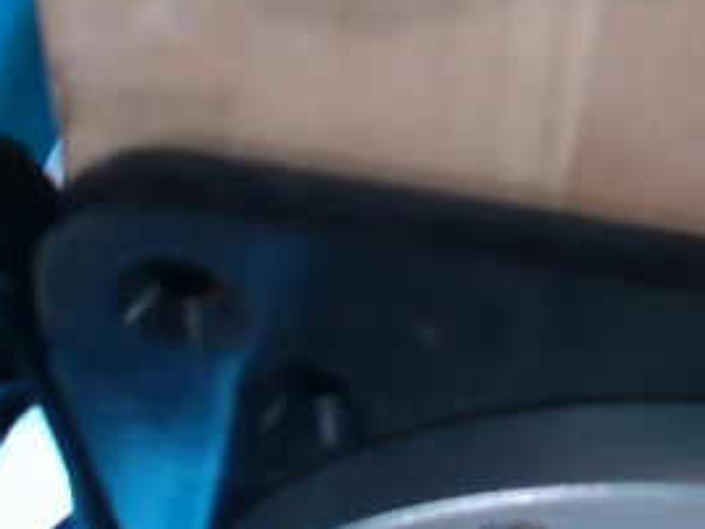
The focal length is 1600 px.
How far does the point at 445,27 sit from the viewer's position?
0.12 meters

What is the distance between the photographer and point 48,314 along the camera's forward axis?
0.504 feet

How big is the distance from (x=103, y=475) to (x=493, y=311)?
0.173 ft

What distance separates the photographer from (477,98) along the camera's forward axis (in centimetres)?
12.9

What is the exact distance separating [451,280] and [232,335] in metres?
0.02

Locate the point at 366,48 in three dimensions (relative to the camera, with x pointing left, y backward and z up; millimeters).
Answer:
(-1, -128, 17)

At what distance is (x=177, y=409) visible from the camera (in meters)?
0.16

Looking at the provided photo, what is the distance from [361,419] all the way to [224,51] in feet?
0.13

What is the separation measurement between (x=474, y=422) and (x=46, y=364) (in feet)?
0.14

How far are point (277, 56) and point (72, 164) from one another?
0.03 meters

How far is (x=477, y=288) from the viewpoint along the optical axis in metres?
0.14

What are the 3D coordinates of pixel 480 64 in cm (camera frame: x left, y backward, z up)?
(-1.0, -12.6, 1.6)

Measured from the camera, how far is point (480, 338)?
0.472 feet

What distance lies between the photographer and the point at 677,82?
124 millimetres

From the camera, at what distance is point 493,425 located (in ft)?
0.45

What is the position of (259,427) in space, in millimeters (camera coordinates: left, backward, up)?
(9, -160, -16)

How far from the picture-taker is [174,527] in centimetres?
17.7

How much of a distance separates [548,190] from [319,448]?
3.4 cm
